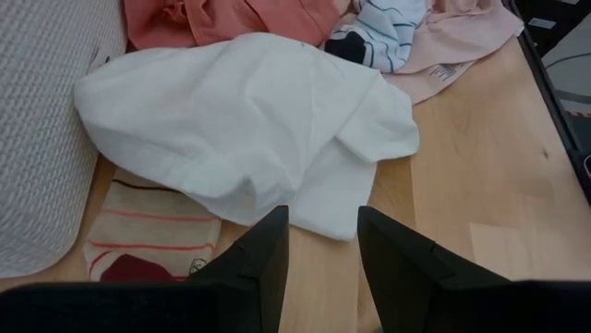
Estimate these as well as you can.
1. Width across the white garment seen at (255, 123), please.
19.4 cm
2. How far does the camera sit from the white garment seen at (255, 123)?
18.7 cm
